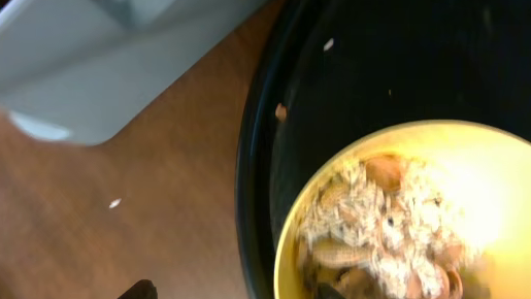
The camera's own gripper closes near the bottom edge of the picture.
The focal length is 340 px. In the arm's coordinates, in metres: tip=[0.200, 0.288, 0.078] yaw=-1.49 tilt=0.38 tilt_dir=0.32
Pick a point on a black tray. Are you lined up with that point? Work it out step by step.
Black tray: pixel (447, 56)
Where the gripper would land: (244, 237)
Error right in the image: about 0.099 m
Error up in the image: about 0.090 m
Image right, in the arm's axes = (cos(yaw), sin(yaw)) = (cos(-1.49), sin(-1.49)) = (0.081, -0.997)
Image up, in the arm's axes = (-sin(yaw), cos(yaw)) = (0.997, 0.081)
Move = error right * image right + error up * image up = 0.099 * (0.081, -0.997) + 0.090 * (0.997, 0.081) = (0.098, -0.091) m
New position = tip + move = (0.200, 0.288) + (0.098, -0.091) = (0.298, 0.197) m
Length of the move = sqrt(0.098^2 + (-0.091)^2) = 0.134 m
Lined up (within 0.02 m)? 0.134 >= 0.02, so no
